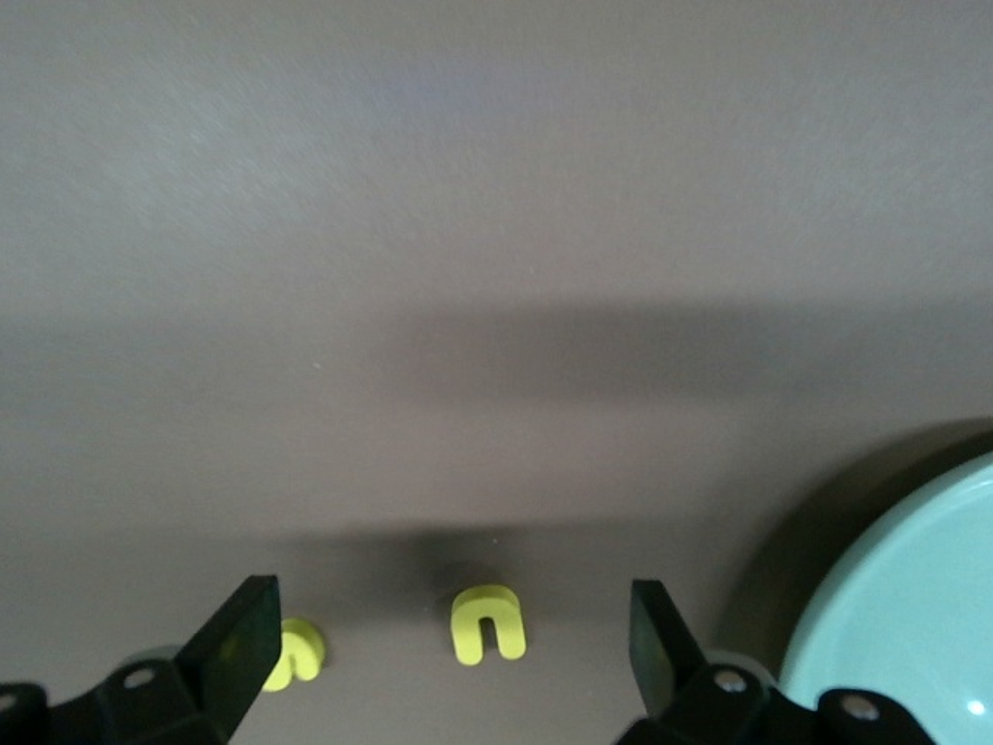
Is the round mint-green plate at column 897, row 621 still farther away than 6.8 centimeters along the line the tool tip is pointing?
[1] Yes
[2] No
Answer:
[2] No
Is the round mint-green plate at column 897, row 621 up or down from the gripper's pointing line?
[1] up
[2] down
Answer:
[2] down
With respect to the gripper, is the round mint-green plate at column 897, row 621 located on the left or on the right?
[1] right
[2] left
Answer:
[1] right
